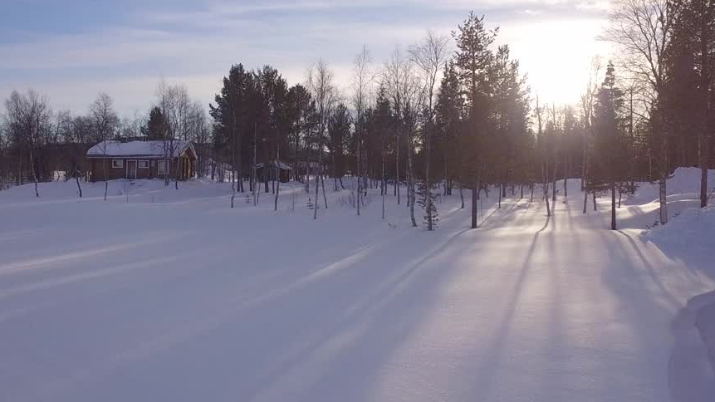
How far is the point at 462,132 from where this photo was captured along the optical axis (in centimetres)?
3059

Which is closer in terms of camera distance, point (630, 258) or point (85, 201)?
point (630, 258)

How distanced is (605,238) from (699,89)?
8935 mm

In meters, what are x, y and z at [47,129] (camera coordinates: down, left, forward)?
(-8.85, 38.24, 64.18)

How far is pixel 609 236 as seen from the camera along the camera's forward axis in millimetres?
24354

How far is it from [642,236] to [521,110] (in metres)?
25.7

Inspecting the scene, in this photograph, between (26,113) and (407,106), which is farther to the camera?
(26,113)

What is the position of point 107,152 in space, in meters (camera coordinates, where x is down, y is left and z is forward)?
(-5.58, 28.72, 60.22)

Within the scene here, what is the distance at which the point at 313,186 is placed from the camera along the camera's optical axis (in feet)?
207

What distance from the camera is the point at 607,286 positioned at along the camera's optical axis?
1394 cm

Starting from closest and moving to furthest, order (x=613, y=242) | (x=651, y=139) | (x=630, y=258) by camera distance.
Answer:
(x=630, y=258) < (x=613, y=242) < (x=651, y=139)

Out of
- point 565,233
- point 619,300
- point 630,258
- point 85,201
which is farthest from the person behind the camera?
point 85,201

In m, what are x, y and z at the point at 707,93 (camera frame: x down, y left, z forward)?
(-5.03, -16.16, 25.66)

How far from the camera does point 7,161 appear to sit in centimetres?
7252

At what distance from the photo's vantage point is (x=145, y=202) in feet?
144

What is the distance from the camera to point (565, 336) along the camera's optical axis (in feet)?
32.3

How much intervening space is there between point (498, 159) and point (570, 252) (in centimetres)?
1337

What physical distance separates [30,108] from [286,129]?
27.8 metres

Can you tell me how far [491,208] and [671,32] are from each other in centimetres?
2097

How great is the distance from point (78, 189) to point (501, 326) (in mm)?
48871

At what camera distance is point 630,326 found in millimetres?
10443

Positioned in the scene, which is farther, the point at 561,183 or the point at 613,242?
the point at 561,183

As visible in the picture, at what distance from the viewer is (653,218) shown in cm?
2918
